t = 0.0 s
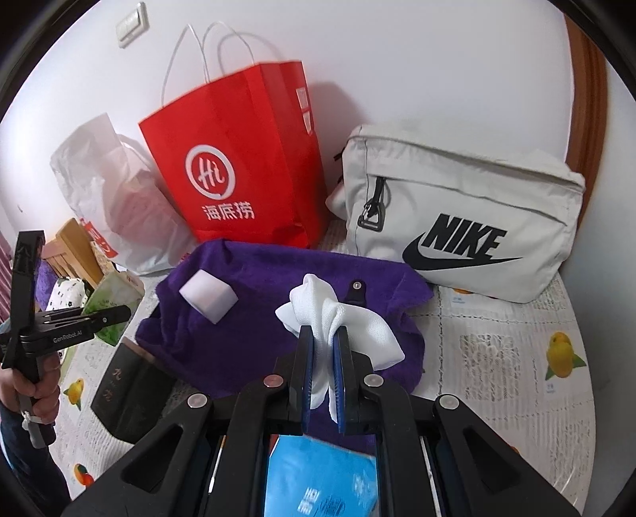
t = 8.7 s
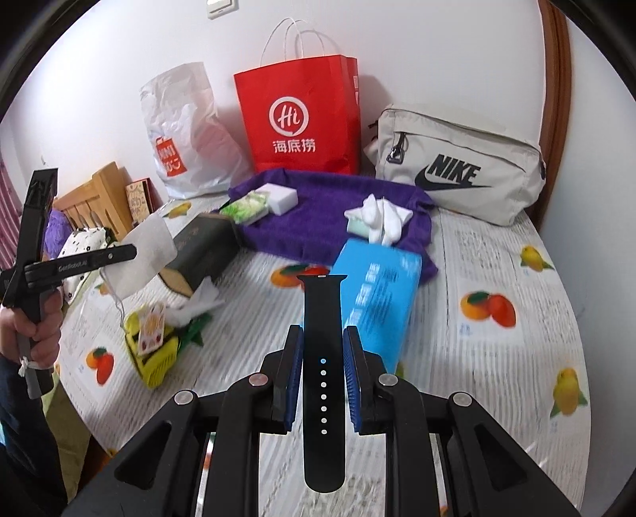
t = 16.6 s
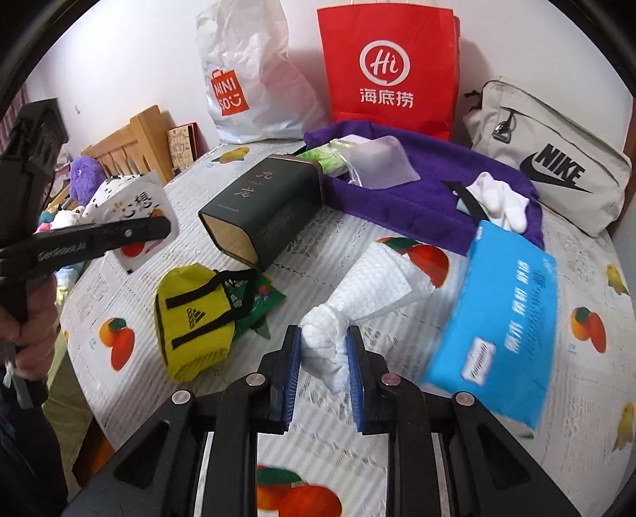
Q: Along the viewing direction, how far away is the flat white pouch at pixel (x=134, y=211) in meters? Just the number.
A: 0.143
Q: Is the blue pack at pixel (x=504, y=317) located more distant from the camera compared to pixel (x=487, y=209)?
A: No.
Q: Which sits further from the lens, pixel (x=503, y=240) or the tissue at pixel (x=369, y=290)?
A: pixel (x=503, y=240)
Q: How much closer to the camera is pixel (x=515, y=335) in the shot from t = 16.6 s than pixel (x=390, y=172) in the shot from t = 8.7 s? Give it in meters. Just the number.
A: 0.311
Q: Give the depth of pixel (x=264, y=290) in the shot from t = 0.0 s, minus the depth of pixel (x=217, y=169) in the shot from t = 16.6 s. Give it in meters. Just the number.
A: -0.074
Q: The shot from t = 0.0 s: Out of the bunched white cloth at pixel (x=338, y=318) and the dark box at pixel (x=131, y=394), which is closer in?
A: bunched white cloth
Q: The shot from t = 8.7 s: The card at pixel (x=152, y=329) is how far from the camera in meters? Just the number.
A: 0.230
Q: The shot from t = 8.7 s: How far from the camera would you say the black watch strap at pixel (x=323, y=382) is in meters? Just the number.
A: 0.108
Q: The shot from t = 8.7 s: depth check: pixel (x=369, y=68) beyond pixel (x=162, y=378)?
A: Yes.
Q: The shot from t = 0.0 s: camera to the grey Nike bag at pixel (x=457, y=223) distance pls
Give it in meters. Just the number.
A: 0.230
